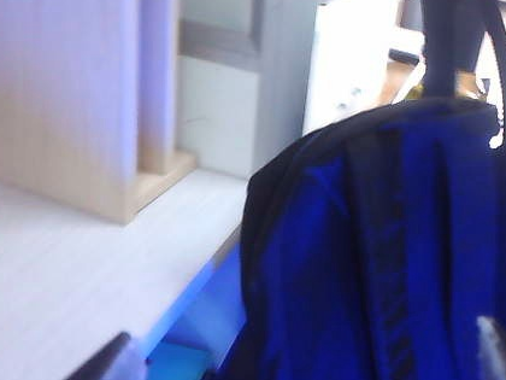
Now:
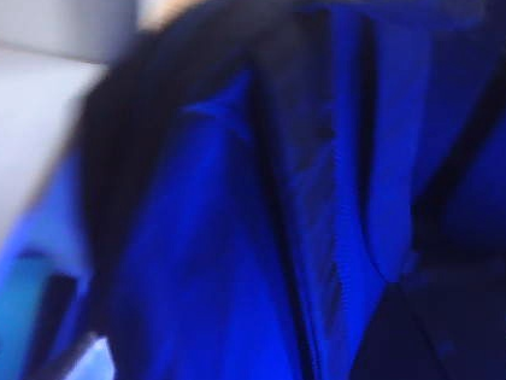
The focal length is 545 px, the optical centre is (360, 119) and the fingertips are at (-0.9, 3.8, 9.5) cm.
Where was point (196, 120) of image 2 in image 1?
[310, 181]
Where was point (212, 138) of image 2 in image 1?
[317, 197]
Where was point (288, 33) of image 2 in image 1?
[368, 139]
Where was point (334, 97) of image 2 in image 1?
[406, 190]
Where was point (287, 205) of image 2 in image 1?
[362, 251]
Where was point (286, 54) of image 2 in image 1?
[363, 149]
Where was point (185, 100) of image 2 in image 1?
[304, 166]
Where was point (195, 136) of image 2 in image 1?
[307, 192]
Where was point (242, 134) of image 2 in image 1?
[338, 204]
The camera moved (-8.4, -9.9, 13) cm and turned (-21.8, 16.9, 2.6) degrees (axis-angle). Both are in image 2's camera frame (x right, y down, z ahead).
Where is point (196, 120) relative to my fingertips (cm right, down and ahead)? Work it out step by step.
Match in image 1: (310, 181)
Lens distortion: small
With the camera's turn undone = (310, 181) rotated by (21.8, -16.9, -2.6) degrees = (130, -29)
Disparity in y = -29 - 120 = -149 px
Pixels from centre = -29 - 119 = -148 px
Depth = (focal length · move down - pixels from centre · move ahead) / disparity = (545 · (-9.9) - (-148) · 13) / (-149) = (-5395.5 - (-1924)) / (-149) = -3471.5 / (-149) = 23.3 cm
Right of the camera = (x - centre x) · depth / focal length = (196 - 360) · 23.3 / 545 = -7.0 cm
Down from the camera = (y - centre y) · depth / focal length = (120 - 119) · 23.3 / 545 = 0.0 cm
Offset = (right, down, depth) - fingertips = (-7.0, 0.0, 23.3) - (-0.9, 3.8, 9.5) = (-6.1, -3.8, 13.8) cm
Would closing now pinch that exact spot? no
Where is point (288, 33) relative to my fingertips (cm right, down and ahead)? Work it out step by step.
Match in image 1: (368, 139)
Lens distortion: small
With the camera's turn undone = (368, 139) rotated by (21.8, -16.9, -2.6) degrees = (192, -78)
Disparity in y = -78 - 33 = -111 px
Pixels from centre = -78 - 119 = -197 px
Depth = (focal length · move down - pixels from centre · move ahead) / disparity = (545 · (-9.9) - (-197) · 13) / (-111) = (-5395.5 - (-2561)) / (-111) = -2834.5 / (-111) = 25.5 cm
Right of the camera = (x - centre x) · depth / focal length = (288 - 360) · 25.5 / 545 = -3.4 cm
Down from the camera = (y - centre y) · depth / focal length = (33 - 119) · 25.5 / 545 = -4.0 cm
Offset = (right, down, depth) - fingertips = (-3.4, -4.0, 25.5) - (-0.9, 3.8, 9.5) = (-2.5, -7.8, 16.0) cm
Would closing now pinch that exact spot? no
